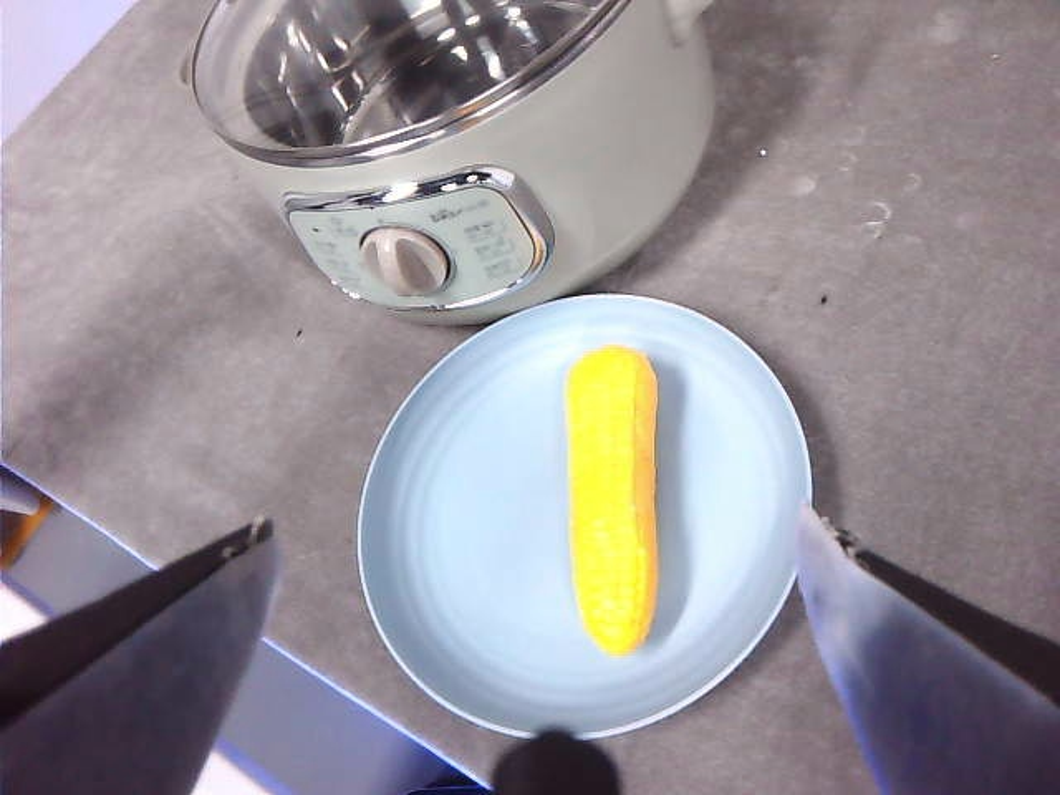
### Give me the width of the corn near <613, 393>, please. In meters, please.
0.034

